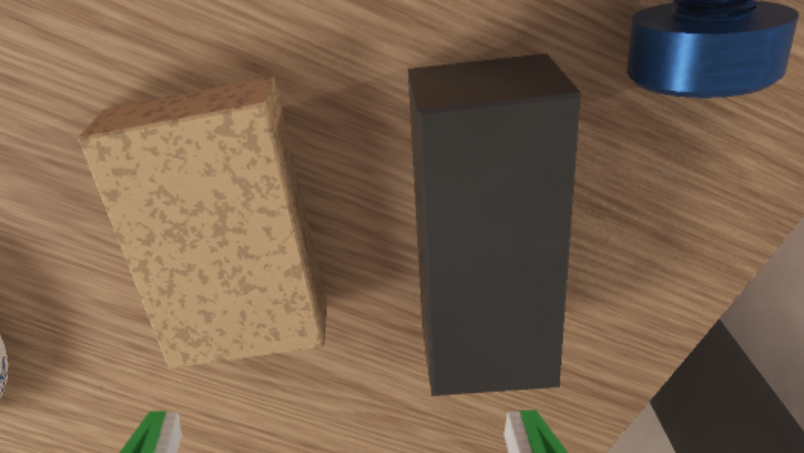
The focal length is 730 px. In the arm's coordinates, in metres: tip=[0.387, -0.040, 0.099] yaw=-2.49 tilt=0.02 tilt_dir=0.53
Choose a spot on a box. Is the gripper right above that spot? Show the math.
Box: at (210, 221)
Spot straight below the gripper: (347, 182)
Gap right in the image: about -0.041 m
Gap up in the image: about 0.000 m
Image right, in the arm's axes = (cos(yaw), sin(yaw)) = (cos(-2.49), sin(-2.49)) = (-0.795, -0.606)
Image up, in the arm's axes = (-sin(yaw), cos(yaw)) = (0.606, -0.795)
Move = gap right * image right + gap up * image up = -0.041 * (-0.795, -0.606) + 0.000 * (0.606, -0.795) = (0.033, 0.025) m
Goal = tip + move = (0.387, -0.040) + (0.033, 0.025) = (0.420, -0.015) m
Length of the move = sqrt(0.033^2 + 0.025^2) = 0.041 m
Lined up (within 0.02 m)? 0.041 >= 0.02, so no
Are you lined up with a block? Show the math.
Block: at (493, 220)
Spot straight below the gripper: (347, 182)
Gap right in the image: about 0.039 m
Gap up in the image: about 0.007 m (measured parallel to the ground, though from here the point appears below the landing spot)
Image right, in the arm's axes = (cos(yaw), sin(yaw)) = (cos(-2.49), sin(-2.49)) = (-0.795, -0.606)
Image up, in the arm's axes = (-sin(yaw), cos(yaw)) = (0.606, -0.795)
Move = gap right * image right + gap up * image up = 0.039 * (-0.795, -0.606) + 0.007 * (0.606, -0.795) = (-0.027, -0.029) m
Goal = tip + move = (0.387, -0.040) + (-0.027, -0.029) = (0.360, -0.069) m
Length of the move = sqrt((-0.027)^2 + (-0.029)^2) = 0.040 m
Lined up (within 0.02 m)? 0.040 >= 0.02, so no
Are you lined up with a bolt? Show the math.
Bolt: at (712, 29)
Spot straight below the gripper: (347, 182)
Gap right in the image: about 0.088 m
Gap up in the image: about 0.054 m
Image right, in the arm's axes = (cos(yaw), sin(yaw)) = (cos(-2.49), sin(-2.49)) = (-0.795, -0.606)
Image up, in the arm's axes = (-sin(yaw), cos(yaw)) = (0.606, -0.795)
Move = gap right * image right + gap up * image up = 0.088 * (-0.795, -0.606) + 0.054 * (0.606, -0.795) = (-0.037, -0.096) m
Goal = tip + move = (0.387, -0.040) + (-0.037, -0.096) = (0.350, -0.136) m
Length of the move = sqrt((-0.037)^2 + (-0.096)^2) = 0.103 m
Lined up (within 0.02 m)? 0.103 >= 0.02, so no
